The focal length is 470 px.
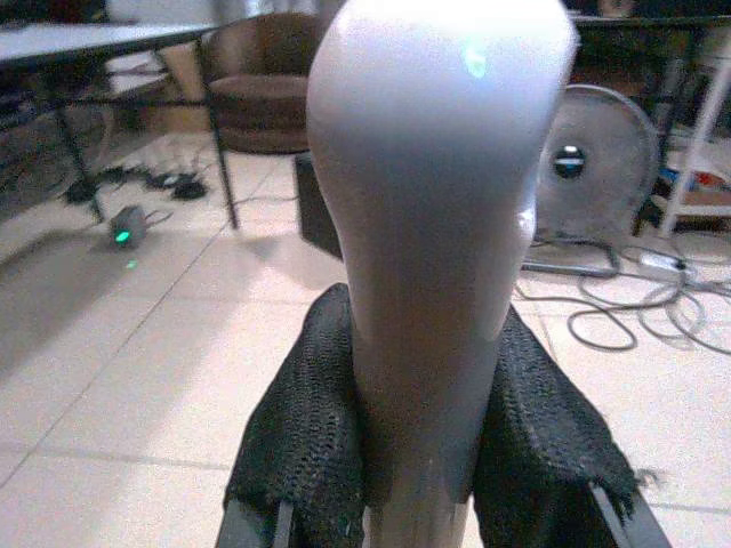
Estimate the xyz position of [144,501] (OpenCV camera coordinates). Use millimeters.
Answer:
(-381, 382, 784)

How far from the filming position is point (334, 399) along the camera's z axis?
6.1 cm

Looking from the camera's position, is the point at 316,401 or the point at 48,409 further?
the point at 48,409

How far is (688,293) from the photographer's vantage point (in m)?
1.204

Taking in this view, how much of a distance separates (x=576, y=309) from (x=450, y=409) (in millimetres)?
1224

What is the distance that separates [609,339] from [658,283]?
310mm

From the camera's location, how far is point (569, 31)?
7.1cm

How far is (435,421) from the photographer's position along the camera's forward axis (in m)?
0.061

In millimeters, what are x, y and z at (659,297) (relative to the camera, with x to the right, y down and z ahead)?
(755, 54, 1201)

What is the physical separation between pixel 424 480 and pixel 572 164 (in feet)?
4.273

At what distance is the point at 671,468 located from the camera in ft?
2.654

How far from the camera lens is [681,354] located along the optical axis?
1026mm

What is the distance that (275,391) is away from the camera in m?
0.072

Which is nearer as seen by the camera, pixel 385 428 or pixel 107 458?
pixel 385 428

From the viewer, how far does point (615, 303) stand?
1187mm

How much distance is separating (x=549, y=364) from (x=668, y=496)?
909mm

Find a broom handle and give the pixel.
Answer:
(440, 228)

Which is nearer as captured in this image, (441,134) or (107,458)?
(441,134)
